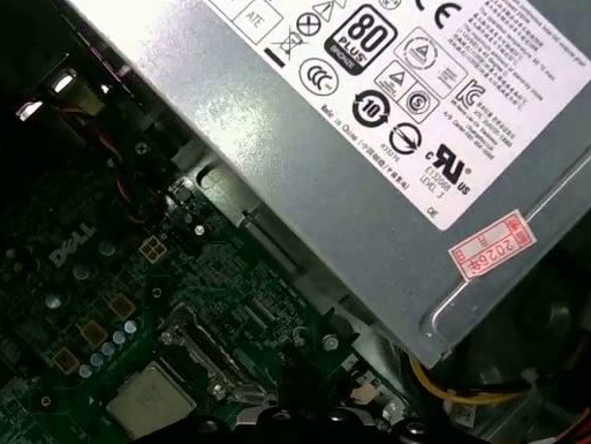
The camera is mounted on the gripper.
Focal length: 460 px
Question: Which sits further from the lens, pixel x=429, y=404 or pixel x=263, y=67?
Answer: pixel x=429, y=404

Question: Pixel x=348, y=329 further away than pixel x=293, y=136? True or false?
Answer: true

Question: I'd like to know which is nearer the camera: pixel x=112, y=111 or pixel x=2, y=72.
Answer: pixel x=2, y=72

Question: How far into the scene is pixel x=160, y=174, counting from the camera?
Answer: 22.8 cm

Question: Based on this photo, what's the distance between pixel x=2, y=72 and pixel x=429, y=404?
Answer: 23.1 cm

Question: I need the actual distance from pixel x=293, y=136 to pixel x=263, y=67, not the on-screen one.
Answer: 1.4 cm

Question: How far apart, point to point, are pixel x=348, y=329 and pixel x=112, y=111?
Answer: 15.9 cm

